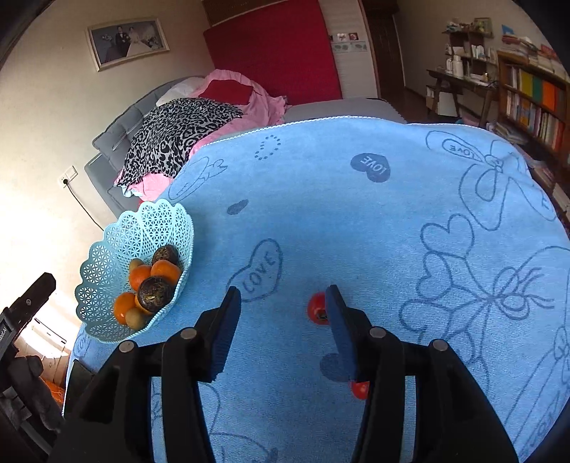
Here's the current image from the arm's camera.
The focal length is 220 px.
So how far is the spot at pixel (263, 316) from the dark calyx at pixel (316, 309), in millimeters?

57

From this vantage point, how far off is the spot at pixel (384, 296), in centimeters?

18.1

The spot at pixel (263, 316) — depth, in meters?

0.200

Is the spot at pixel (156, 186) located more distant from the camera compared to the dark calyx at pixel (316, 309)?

Yes.

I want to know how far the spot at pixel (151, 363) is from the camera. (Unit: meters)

0.059

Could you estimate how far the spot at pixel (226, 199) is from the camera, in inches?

13.6

